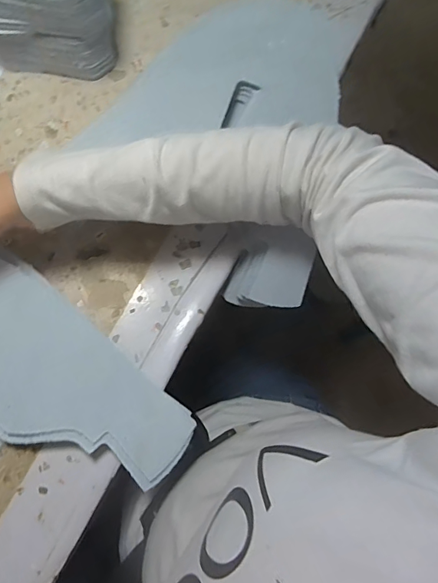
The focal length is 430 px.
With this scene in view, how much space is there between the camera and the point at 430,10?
1.480 metres

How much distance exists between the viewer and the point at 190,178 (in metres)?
0.288

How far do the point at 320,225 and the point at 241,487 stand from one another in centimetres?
16.2

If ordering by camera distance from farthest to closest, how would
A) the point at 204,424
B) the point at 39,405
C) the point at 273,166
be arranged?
the point at 204,424, the point at 39,405, the point at 273,166

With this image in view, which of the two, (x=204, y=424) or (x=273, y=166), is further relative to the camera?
(x=204, y=424)

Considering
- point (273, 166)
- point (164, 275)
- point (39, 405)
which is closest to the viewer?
point (273, 166)

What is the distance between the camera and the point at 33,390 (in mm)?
322

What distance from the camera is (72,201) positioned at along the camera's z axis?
280 mm

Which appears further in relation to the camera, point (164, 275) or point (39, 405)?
point (164, 275)

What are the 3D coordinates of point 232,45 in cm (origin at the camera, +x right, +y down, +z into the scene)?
(1.0, -23.4, 40.1)

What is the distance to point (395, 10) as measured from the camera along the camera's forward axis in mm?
1510

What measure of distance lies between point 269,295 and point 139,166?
16.5cm

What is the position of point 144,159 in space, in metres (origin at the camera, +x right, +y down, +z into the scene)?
(-0.052, -0.090, 0.284)

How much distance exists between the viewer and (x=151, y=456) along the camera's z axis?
33.3 centimetres

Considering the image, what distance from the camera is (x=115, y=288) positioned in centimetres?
37.1

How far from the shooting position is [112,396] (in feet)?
1.087

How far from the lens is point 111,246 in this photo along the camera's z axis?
0.379 m

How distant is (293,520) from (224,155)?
8.36 inches

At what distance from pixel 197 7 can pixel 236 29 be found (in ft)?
0.226

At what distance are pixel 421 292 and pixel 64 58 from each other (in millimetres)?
359

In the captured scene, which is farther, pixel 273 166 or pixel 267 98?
pixel 267 98

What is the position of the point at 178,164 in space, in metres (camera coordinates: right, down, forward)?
(-0.029, -0.086, 0.286)

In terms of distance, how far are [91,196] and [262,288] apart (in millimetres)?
170
